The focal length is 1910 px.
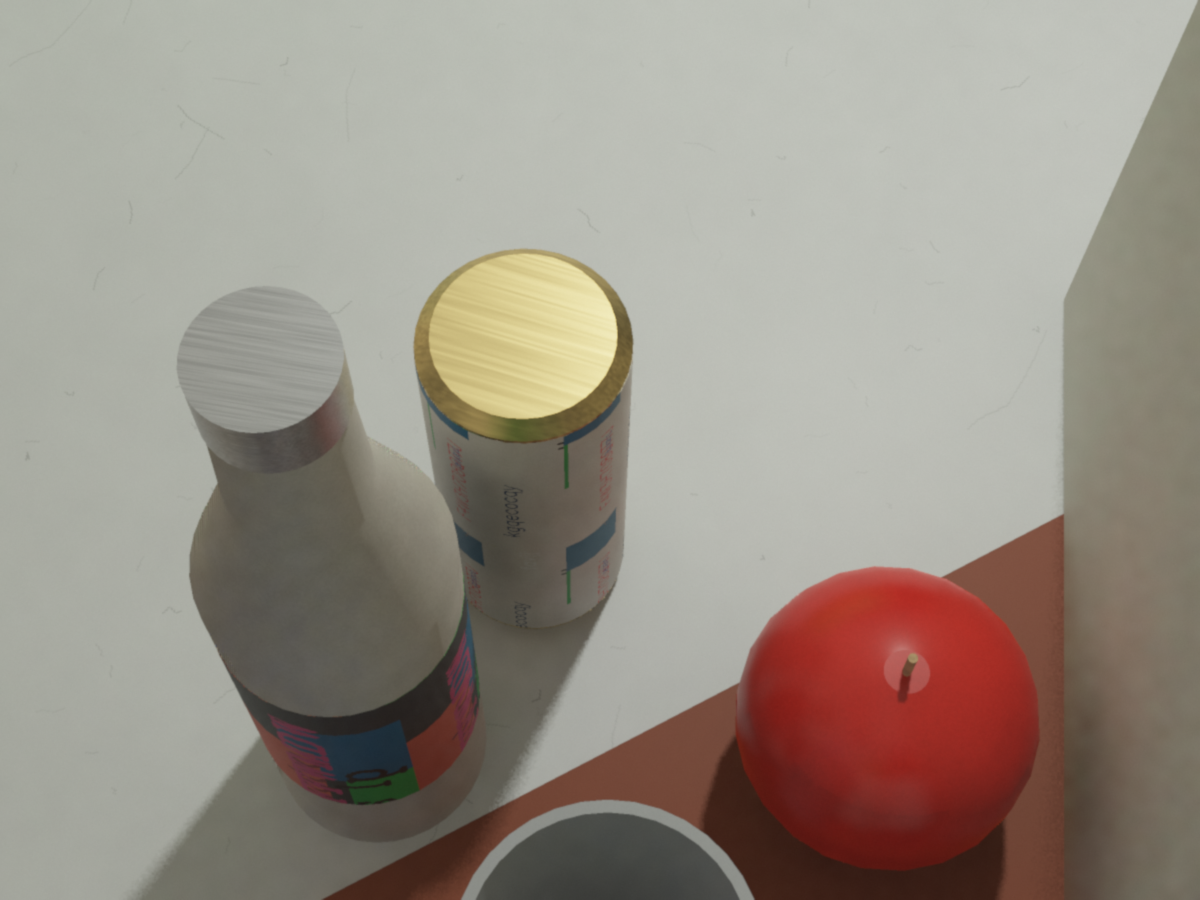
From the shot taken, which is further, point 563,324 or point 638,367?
point 638,367

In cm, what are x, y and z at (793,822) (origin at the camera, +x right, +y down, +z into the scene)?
(5.0, 9.7, 49.9)

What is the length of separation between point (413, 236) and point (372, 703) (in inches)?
9.11

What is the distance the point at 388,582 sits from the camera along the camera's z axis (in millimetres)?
403

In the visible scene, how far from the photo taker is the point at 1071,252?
62.5 cm

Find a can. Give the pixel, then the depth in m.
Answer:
(529, 430), 0.449 m

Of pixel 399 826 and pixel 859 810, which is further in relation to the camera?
pixel 399 826

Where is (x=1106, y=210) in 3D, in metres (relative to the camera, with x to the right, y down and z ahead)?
(0.150, -0.071, 0.566)

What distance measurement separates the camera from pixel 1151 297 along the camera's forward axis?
1.642 feet

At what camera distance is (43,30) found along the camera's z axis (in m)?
0.661

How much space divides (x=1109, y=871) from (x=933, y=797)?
0.050 metres

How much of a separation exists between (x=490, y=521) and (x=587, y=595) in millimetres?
66

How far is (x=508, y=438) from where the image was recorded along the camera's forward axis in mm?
449

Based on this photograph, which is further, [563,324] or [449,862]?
[449,862]

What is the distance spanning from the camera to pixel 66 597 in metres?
0.571

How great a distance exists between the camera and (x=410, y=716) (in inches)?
17.83

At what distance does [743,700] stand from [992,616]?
6.9 cm

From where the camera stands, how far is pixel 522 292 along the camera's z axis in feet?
1.517
